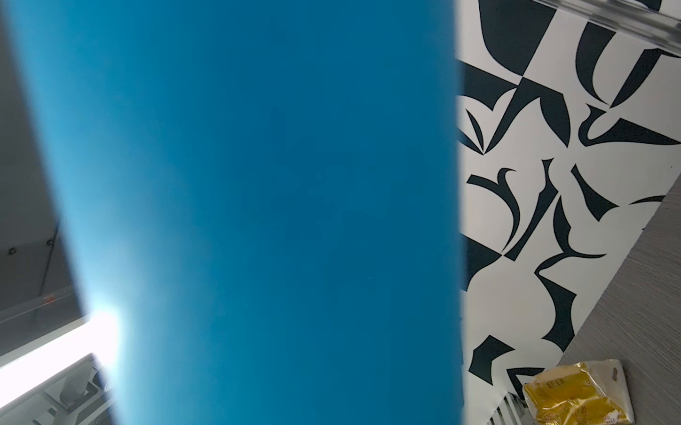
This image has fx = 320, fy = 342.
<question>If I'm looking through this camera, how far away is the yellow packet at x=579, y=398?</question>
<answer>Around 547mm.</answer>
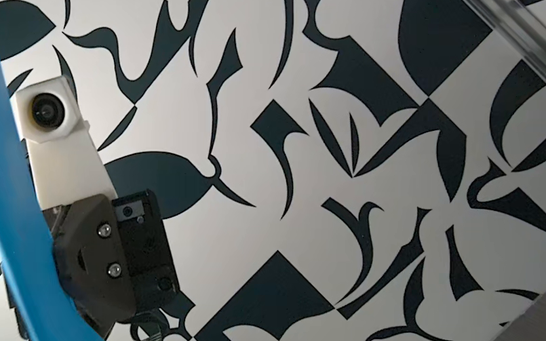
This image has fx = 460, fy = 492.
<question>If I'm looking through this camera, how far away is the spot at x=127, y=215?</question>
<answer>Around 269mm.</answer>
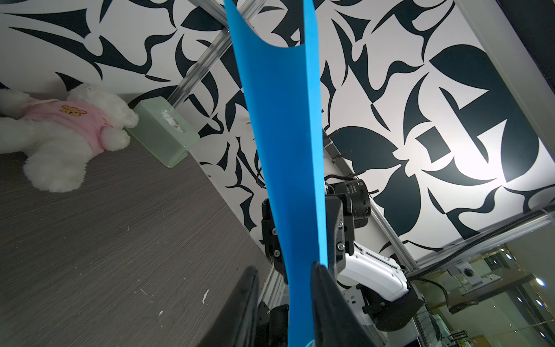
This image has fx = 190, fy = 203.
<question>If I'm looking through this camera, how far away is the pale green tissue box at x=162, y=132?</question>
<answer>Around 601mm.</answer>
